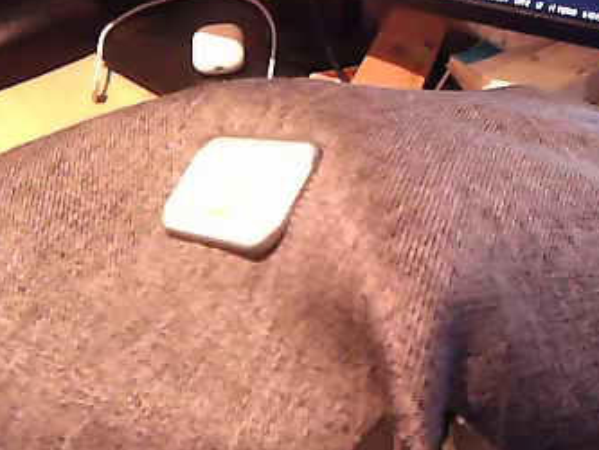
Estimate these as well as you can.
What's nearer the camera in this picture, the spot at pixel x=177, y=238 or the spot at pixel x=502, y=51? The spot at pixel x=177, y=238.
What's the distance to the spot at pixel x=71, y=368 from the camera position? 7.0 inches.
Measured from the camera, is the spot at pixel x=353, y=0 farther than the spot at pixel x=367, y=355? Yes.
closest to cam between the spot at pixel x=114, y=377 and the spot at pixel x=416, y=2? The spot at pixel x=114, y=377.
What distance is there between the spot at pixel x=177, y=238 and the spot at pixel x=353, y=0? 23.7 inches.
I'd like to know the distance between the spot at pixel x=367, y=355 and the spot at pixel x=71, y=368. 2.6 inches.
